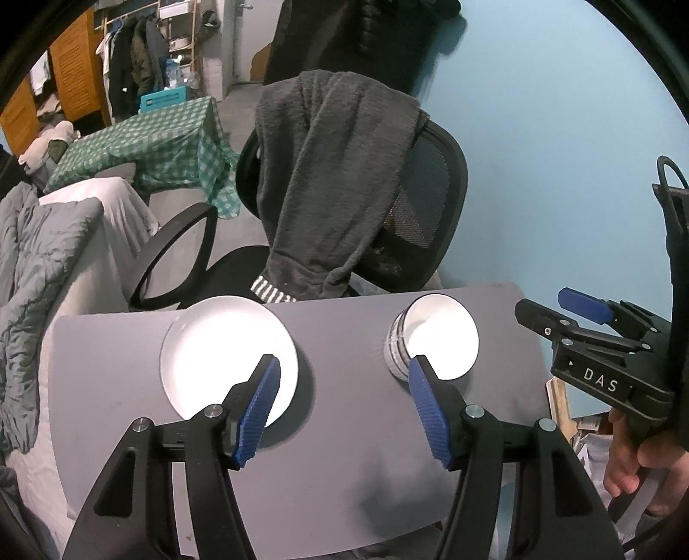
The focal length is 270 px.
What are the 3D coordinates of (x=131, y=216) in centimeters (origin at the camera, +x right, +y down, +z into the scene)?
(-89.8, -31.5, 82.4)

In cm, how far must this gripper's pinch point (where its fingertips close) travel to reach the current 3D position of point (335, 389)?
22.3

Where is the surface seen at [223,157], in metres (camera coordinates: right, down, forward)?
(-0.672, -0.746, 1.245)

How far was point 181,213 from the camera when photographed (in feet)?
1.534

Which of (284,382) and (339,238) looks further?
(339,238)

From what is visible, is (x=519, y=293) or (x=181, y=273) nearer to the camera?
(x=519, y=293)

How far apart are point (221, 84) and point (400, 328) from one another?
2418 millimetres

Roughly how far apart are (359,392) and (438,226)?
28.6cm

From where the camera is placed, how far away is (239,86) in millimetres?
1881

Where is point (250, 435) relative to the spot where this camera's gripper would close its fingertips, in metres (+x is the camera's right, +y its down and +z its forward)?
(-0.031, 0.014, -0.055)

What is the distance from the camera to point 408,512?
26.7 cm

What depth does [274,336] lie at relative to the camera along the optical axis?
1.025ft

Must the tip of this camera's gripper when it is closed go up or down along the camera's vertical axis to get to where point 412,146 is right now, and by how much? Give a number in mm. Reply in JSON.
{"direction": "up", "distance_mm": 267}

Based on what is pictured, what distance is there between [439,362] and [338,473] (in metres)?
0.206

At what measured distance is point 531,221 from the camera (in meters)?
0.437

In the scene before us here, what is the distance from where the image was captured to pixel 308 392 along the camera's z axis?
322mm

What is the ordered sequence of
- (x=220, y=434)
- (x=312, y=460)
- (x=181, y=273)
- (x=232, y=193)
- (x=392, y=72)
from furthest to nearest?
(x=232, y=193) → (x=181, y=273) → (x=392, y=72) → (x=312, y=460) → (x=220, y=434)

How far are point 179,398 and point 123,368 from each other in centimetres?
12.3

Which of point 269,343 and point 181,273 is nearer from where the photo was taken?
point 269,343

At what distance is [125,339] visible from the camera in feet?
0.936

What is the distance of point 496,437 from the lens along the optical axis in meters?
0.062

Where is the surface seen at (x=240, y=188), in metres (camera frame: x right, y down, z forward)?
(-0.209, -0.209, 0.485)

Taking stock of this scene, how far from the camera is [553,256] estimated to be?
1.292 feet

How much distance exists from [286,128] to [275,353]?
364 mm

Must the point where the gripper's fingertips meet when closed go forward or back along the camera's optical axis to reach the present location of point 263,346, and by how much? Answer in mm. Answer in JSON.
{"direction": "forward", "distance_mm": 188}

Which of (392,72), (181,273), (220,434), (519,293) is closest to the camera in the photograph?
(220,434)

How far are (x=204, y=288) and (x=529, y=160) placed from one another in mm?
787
